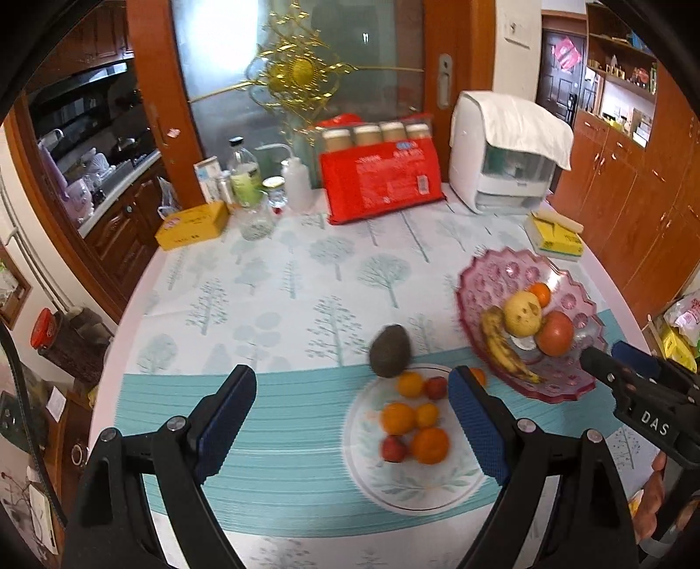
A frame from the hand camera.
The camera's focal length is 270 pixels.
| camera-to-spot at x=183, y=235 distance | 559 mm. |
| the spot at x=390, y=96 distance from lens | 550 mm. |
| the spot at x=513, y=449 z distance from camera | 60 mm. |
| the spot at x=202, y=180 behind the spot at x=388, y=71 (depth) | 101 mm. |
| the spot at x=379, y=282 z distance from camera | 459 mm. |
| distance from camera to the spot at x=402, y=409 | 288 mm. |
| Euclidean distance the spot at x=388, y=71 to the spot at x=390, y=96 | 74 mm. |
